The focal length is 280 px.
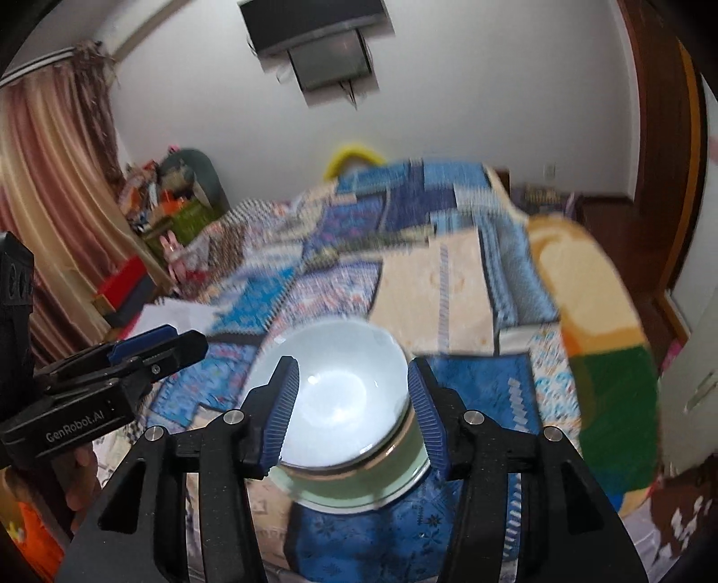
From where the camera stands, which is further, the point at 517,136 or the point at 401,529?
the point at 517,136

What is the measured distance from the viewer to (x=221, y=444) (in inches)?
2.54

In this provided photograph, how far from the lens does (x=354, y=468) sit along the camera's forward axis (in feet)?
0.553

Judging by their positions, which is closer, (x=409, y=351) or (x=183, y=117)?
(x=409, y=351)

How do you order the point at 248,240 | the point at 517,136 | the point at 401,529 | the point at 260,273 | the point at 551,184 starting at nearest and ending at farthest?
1. the point at 401,529
2. the point at 260,273
3. the point at 248,240
4. the point at 517,136
5. the point at 551,184

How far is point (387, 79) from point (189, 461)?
159.5 cm

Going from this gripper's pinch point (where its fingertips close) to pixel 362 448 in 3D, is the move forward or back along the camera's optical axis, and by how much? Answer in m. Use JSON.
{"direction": "forward", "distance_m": 0.038}

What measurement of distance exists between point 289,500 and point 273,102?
1.694m

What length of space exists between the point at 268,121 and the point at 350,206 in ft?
3.350

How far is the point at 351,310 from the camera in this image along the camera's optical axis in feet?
1.257

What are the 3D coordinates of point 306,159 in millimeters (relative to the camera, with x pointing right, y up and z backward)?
(-259, 811, -1471)

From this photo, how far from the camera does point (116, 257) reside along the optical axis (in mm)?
1258

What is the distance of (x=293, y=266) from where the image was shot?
1.791 ft

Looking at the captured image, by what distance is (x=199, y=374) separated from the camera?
1.266 feet

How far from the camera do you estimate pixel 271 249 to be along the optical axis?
711 millimetres

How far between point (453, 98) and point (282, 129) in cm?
97.0

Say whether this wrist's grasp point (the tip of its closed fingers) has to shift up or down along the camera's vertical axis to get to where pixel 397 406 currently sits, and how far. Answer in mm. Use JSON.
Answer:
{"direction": "down", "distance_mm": 41}

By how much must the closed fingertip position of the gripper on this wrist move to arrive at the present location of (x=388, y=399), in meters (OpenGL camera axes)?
(0.027, -0.040, -0.071)

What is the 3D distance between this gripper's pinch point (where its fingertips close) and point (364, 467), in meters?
0.091

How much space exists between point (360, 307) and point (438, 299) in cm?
10.7

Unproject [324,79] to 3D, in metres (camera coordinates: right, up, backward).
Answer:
(-0.133, 1.106, -1.078)

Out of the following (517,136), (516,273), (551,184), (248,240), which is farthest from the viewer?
(551,184)

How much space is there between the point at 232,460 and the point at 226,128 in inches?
71.83

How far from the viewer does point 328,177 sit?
151.4 cm

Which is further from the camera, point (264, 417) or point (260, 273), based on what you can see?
point (260, 273)

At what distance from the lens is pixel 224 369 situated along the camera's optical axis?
0.381m

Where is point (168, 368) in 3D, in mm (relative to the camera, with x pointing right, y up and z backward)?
(-136, -53, -171)
